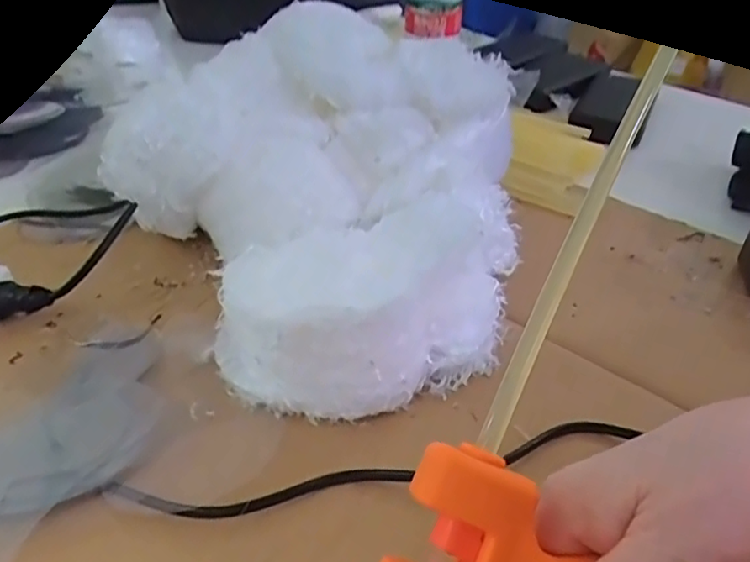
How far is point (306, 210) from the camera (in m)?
0.34
